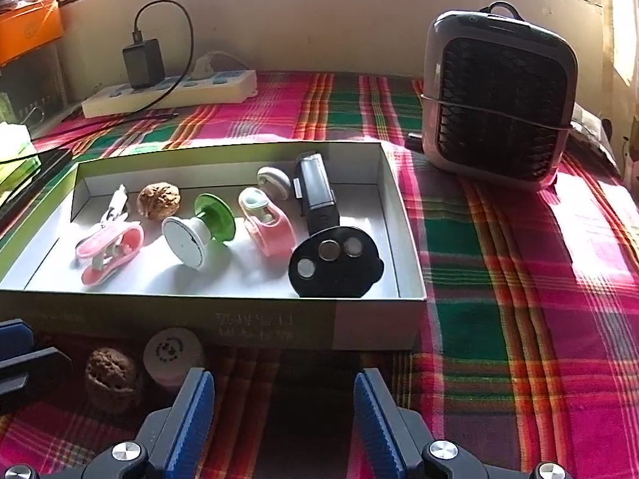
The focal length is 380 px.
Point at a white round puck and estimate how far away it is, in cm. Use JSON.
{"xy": [173, 353], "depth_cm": 15.8}
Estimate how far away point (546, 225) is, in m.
0.23
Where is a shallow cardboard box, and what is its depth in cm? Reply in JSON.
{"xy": [331, 322], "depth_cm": 15.7}
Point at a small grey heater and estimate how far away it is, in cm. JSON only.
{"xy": [499, 97], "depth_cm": 21.1}
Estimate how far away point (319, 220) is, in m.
0.21
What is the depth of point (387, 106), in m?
0.40
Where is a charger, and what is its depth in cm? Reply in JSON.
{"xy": [144, 64], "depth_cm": 43.2}
